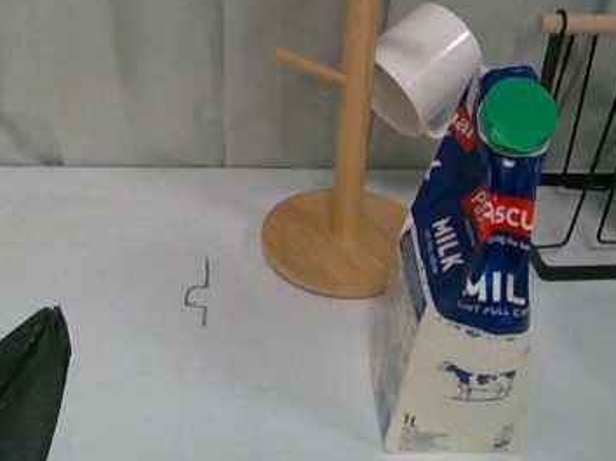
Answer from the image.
[request] quick check: the cup located at (428,54) left or right of the tool tip
[reply] From what I can see, right.
[request] quick check: the green cap left or right of the tool tip
[reply] From what I can see, right.
[request] How far away along the pointing direction is the green cap from the gripper fingertips (cm)?
[reply] Still 18 cm.
[request] How far ahead, along the approach direction, is the cup located at (428,54) from the gripper fingers (cm)?
[reply] 36 cm more.
